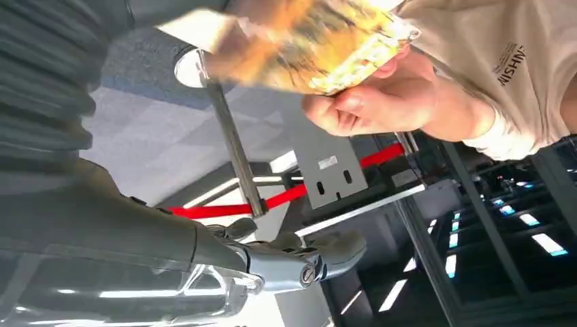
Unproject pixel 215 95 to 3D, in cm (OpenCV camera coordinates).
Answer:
(-41.2, -39.4, 163.8)

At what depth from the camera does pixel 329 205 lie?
3.313ft

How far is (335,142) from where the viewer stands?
104.8cm

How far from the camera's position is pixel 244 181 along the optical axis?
1.500 meters

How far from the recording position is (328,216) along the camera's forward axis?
1002 mm

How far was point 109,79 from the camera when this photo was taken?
1.586 m

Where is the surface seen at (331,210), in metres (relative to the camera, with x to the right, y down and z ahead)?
(0.142, 0.151, 1.003)

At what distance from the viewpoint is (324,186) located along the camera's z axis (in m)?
1.034

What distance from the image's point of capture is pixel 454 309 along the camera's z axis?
9.368 ft

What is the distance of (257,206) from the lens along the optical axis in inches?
57.47

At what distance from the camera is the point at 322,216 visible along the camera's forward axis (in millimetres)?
1010
